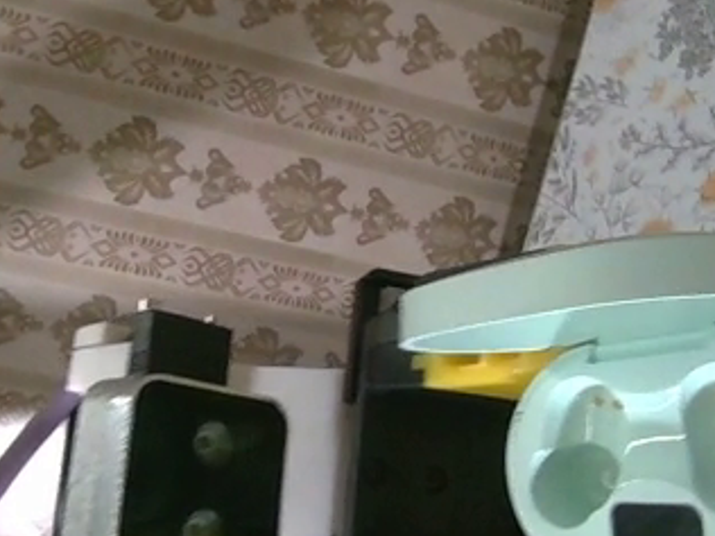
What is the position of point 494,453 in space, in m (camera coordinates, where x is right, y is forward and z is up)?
(0.031, 0.208, -0.043)

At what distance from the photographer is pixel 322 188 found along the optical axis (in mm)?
715

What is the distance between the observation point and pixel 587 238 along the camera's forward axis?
612 millimetres

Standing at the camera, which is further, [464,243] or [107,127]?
[464,243]

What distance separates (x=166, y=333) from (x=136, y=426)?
2.8 cm

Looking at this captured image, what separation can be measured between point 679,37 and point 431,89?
214mm

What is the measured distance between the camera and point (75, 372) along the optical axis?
21.1 centimetres

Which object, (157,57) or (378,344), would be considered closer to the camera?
(378,344)

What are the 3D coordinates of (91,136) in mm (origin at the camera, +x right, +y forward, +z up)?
(-201, 653, 99)

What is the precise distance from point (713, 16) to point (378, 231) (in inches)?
11.75

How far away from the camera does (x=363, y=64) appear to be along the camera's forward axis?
70.6 cm

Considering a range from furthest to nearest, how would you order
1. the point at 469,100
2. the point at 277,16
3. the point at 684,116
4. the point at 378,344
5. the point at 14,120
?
1. the point at 469,100
2. the point at 277,16
3. the point at 14,120
4. the point at 684,116
5. the point at 378,344

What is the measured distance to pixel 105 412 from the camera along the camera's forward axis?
17.6 centimetres

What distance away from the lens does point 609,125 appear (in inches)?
24.30

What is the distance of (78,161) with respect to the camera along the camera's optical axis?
653 millimetres

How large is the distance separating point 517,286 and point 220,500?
9.0cm

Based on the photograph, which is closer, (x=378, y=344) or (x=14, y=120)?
(x=378, y=344)

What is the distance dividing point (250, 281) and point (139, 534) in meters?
0.55

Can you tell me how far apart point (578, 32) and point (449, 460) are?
0.62 metres

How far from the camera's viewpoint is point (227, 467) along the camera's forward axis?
182 mm

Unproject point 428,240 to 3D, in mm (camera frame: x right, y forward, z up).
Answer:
(58, 750, 22)

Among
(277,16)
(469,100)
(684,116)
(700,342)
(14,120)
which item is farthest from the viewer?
(469,100)

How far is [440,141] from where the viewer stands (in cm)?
73.7
